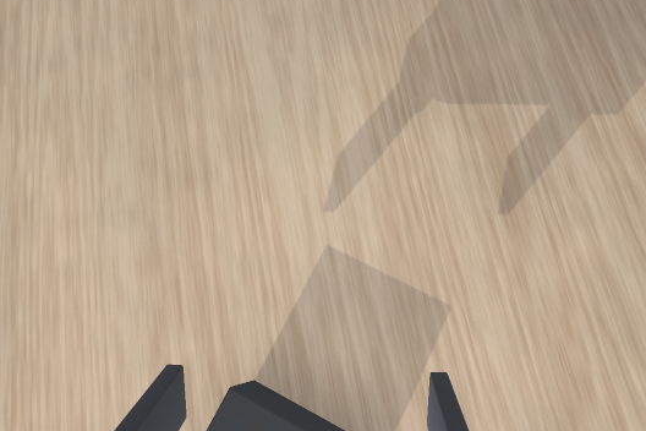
Question: Tell me whether point <176, 151> is left or right of the end effector.
Answer: left

Question: Along the direction of approach, how far does point <149, 376> lie ahead of the tips? Measure in mm. Number only.
Answer: 67

Question: Gripper-to-point <372, 276> alignment offset, please. Measure in mm. Number only. Positive means right and up.
Answer: [+28, +14]

Question: How far left/right must the TCP travel to sit in line with point <149, 376>? Measure in mm. Number only. Count right as positive.
Answer: -93

